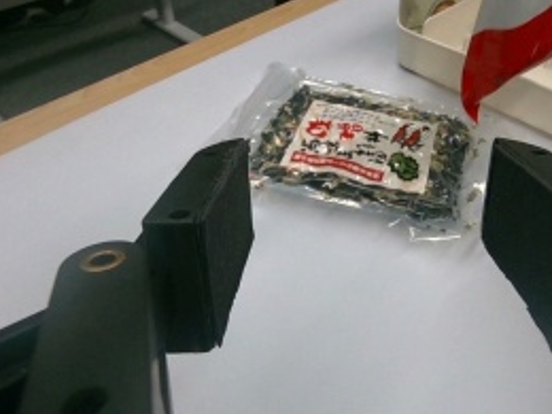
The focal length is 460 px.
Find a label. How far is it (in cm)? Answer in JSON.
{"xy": [368, 147], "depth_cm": 39.4}
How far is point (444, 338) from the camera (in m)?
0.29
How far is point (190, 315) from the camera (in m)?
0.08
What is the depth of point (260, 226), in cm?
35.0
